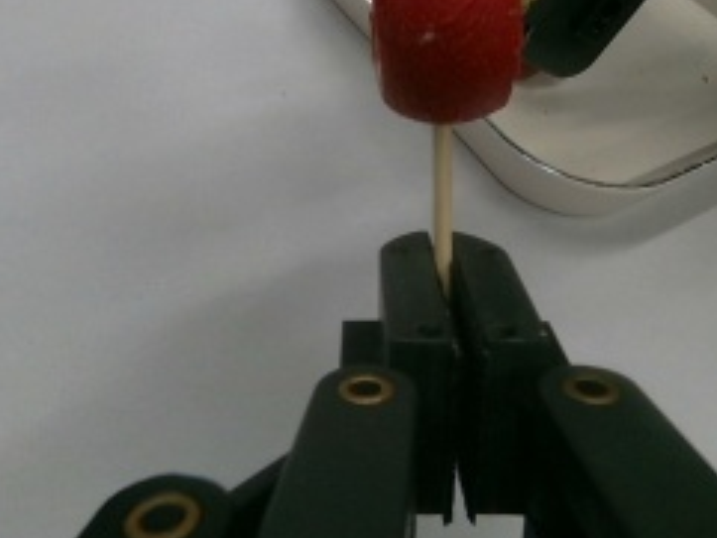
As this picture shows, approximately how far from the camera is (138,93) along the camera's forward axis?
173 millimetres

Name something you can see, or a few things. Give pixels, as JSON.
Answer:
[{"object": "thin wooden skewer", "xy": [444, 200]}]

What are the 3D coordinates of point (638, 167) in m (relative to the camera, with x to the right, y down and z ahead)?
(0.079, -0.029, 0.180)

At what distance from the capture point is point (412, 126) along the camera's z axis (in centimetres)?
18.0

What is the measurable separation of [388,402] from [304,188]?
100 mm

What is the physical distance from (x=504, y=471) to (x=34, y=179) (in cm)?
12.8

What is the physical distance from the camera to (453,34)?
68mm

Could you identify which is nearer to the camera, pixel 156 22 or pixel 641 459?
pixel 641 459

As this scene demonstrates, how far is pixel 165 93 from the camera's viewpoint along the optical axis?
174 mm

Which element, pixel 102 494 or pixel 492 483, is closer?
pixel 492 483

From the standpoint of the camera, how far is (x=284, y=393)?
0.421 ft

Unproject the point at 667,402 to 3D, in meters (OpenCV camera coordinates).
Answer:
(0.067, 0.029, 0.139)

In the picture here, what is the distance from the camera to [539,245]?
161 mm

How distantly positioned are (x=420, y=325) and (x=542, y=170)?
0.276 ft

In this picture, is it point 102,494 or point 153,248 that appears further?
point 153,248

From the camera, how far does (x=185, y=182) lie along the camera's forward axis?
0.16 meters

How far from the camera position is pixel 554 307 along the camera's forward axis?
150 mm

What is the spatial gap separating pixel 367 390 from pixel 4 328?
0.09 m
